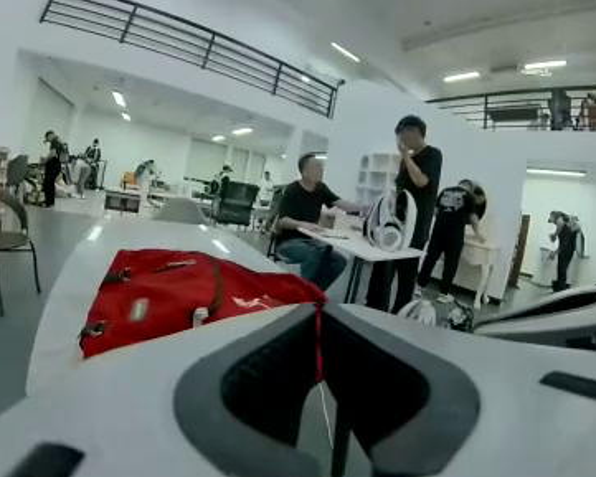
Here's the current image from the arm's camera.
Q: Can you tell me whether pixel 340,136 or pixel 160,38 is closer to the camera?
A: pixel 160,38
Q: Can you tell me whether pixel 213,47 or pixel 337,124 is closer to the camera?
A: pixel 213,47
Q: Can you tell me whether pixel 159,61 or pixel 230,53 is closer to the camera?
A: pixel 159,61
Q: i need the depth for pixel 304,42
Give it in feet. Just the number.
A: 14.9
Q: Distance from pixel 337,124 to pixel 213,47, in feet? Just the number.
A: 9.6
